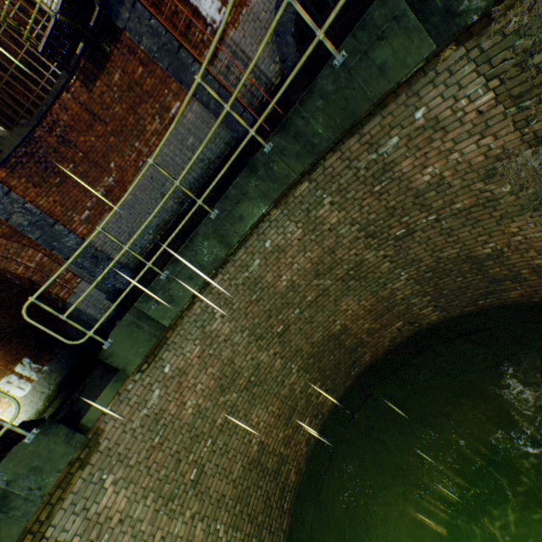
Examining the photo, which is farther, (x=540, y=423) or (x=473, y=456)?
(x=473, y=456)

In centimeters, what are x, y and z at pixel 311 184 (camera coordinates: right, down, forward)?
(68, -147, 459)

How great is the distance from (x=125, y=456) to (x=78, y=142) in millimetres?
7490

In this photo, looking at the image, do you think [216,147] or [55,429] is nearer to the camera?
[55,429]

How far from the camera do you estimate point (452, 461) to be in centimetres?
774

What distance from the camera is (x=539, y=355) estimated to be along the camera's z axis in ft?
18.4

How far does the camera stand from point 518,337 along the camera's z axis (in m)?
5.45

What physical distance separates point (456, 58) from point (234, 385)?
602 centimetres

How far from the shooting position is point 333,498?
623cm

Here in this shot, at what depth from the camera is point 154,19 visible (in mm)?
6051

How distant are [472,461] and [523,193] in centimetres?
842

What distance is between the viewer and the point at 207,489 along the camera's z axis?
4926 mm

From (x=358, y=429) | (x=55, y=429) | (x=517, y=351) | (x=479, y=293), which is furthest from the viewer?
(x=358, y=429)

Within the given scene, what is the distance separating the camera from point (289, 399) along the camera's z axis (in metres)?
6.15

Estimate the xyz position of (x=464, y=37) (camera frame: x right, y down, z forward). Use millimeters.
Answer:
(1844, -2223, 2582)

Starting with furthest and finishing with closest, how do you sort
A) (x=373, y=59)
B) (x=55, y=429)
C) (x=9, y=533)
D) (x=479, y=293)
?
(x=479, y=293)
(x=55, y=429)
(x=9, y=533)
(x=373, y=59)

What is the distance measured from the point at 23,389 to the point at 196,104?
2051 cm

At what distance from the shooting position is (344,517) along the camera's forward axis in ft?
20.5

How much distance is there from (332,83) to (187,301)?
4037mm

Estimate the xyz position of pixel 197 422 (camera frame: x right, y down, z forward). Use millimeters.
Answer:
(-1411, 2911, 5219)

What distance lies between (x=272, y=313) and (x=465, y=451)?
7.30 m

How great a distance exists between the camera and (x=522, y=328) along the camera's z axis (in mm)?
5223

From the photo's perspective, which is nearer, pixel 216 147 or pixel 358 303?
pixel 358 303
